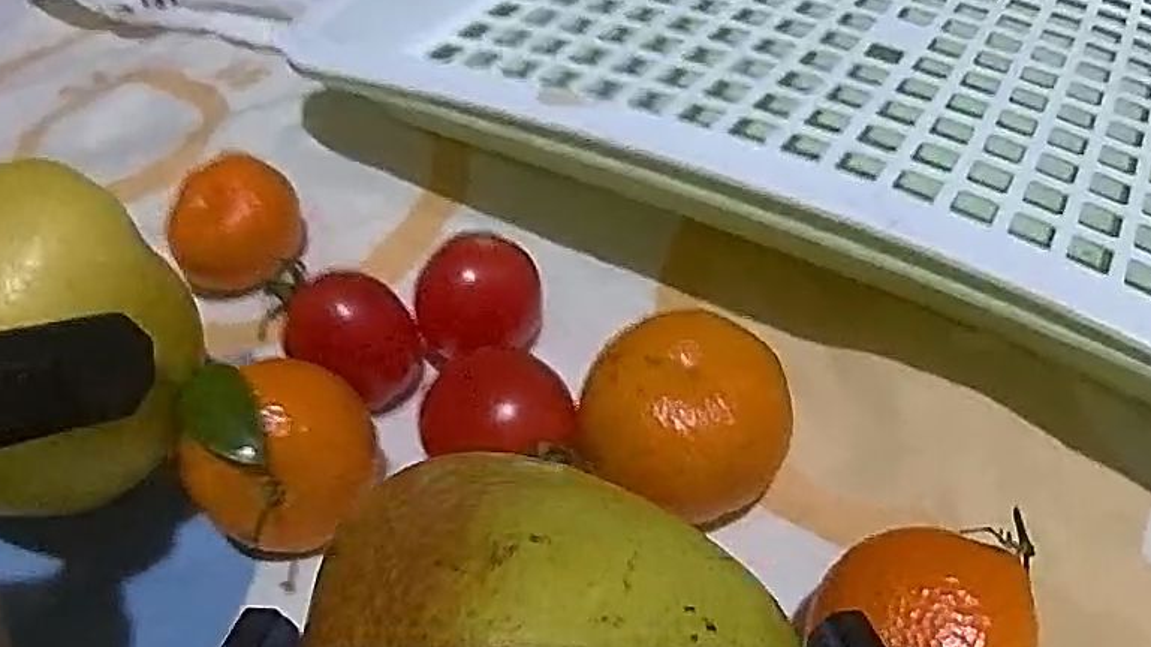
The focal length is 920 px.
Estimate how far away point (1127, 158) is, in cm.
21.2
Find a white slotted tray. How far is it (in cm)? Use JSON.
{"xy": [1061, 116], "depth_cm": 22.9}
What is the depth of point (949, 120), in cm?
23.0
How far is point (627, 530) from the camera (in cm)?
9.8
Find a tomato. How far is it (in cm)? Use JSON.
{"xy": [479, 285], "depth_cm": 19.8}
